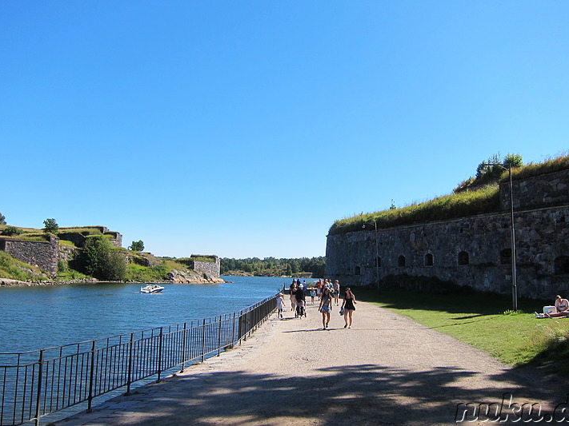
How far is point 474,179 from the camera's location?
39138 millimetres

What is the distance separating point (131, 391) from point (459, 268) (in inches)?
974

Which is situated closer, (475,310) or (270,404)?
(270,404)

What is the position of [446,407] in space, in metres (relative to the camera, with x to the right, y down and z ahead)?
(2.37, 2.85, 6.51)

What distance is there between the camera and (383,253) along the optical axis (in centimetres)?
3732

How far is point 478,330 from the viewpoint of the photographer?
15.2 metres

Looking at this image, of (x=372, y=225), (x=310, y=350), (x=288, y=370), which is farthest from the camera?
(x=372, y=225)

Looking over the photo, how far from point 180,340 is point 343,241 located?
2637 cm

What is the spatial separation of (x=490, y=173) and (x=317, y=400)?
34.6 meters

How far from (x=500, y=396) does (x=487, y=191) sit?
81.4 feet

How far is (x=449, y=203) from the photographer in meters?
31.5

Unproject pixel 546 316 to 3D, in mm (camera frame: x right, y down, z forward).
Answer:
(9662, 3833, 16411)

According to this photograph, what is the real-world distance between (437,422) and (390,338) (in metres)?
8.26

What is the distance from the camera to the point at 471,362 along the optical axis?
10.0 metres

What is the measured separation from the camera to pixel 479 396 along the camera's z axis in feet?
23.1

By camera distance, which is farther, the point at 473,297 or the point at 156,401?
the point at 473,297

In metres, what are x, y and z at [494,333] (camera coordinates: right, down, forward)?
(6.69, 3.85, 14.16)

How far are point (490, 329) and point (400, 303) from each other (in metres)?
12.4

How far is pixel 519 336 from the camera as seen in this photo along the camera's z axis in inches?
513

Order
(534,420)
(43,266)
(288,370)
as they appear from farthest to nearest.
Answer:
(43,266)
(288,370)
(534,420)

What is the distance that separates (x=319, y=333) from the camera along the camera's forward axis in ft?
51.0

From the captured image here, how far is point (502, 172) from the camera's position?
33791 mm

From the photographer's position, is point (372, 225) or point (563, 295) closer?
point (563, 295)
